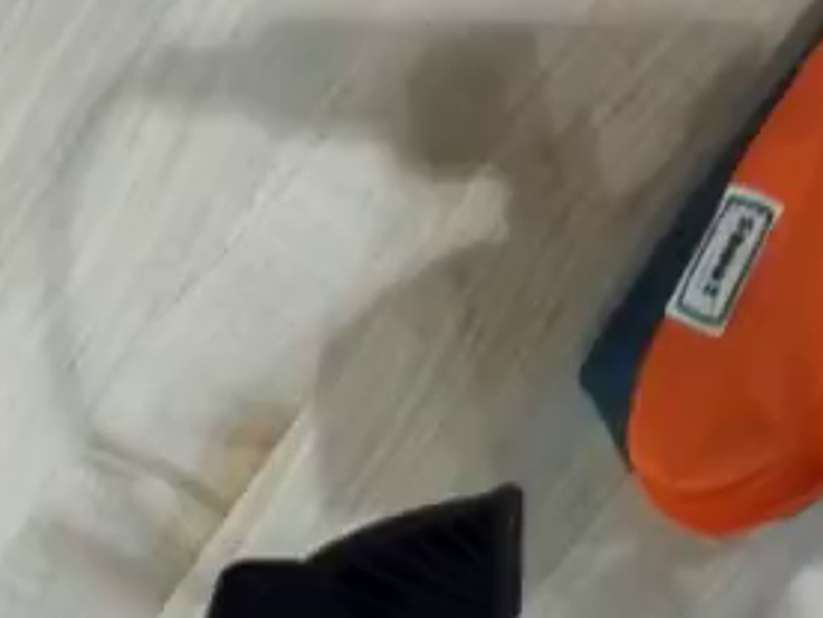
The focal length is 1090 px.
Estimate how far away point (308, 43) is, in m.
0.302
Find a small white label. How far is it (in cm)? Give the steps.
Pixel: (717, 258)
Opposite edges: (689, 327), (757, 191)
Size in pixels = sqrt((757 - 689)^2 + (327 - 191)^2) = 152 px
Real size: about 3.8 cm
Depth = focal length * real size / size in pixels = 1090 * 3.8 / 152 = 27.2 cm
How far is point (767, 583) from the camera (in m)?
0.345
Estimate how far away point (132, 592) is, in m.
0.331
